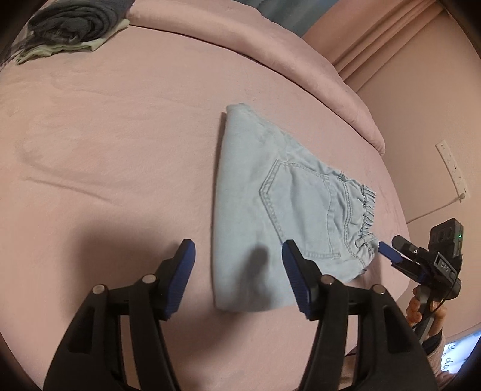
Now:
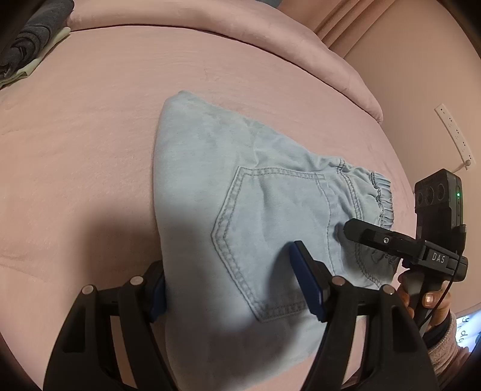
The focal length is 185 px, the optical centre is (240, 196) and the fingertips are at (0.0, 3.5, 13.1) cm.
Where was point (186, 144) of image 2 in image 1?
[247, 139]
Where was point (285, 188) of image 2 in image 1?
[304, 176]
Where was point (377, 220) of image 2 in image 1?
[361, 217]
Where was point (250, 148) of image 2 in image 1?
[284, 149]
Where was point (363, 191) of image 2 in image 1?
[354, 195]
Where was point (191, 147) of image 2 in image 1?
[250, 141]
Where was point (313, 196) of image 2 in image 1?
[320, 186]
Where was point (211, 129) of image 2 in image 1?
[262, 134]
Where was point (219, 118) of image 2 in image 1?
[266, 127]
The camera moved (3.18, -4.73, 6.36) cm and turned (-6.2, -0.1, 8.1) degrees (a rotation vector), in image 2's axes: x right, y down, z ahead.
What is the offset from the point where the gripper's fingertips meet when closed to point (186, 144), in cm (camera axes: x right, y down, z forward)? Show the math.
Same point in image 1: (247, 139)
Lens distortion: too large to triangulate
Estimated depth ≈ 11.3 cm
Right of the camera ≈ -3.5 cm
Down from the camera ≈ -3.4 cm
From the fingertips = (right, down, depth) − fingertips = (-3.5, -3.4, 11.3) − (0.0, 3.5, 13.1) = (-3.5, -6.9, -1.8) cm
Would the fingertips close on that exact spot? no
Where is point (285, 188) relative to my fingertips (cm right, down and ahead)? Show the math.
Same point in image 1: (304, 176)
Lens distortion: small
Corrected for the turn = (304, 176) rotated by (6.2, 0.1, -8.1) degrees = (301, 146)
Disparity in y = 146 − 188 = -42 px
Pixels from centre = 146 − 196 = -50 px
Depth = (focal length × move down − pixels from centre × move ahead) ÷ disparity = (185 × (-4.73) − (-50) × 6.36) ÷ (-42) = (-875.05 − (-318)) ÷ (-42) = -557.05 ÷ (-42) = 13.3 cm
Right of the camera = (x − centre x) × depth ÷ focal length = (285 − 240) × 13.3 ÷ 185 = 3.2 cm
Down from the camera = (y − centre y) × depth ÷ focal length = (188 − 196) × 13.3 ÷ 185 = -0.6 cm
From the fingertips = (right, down, depth) − fingertips = (3.2, -0.6, 13.3) − (0.0, 3.5, 13.1) = (3.2, -4.1, 0.2) cm
Would the fingertips close on that exact spot? no
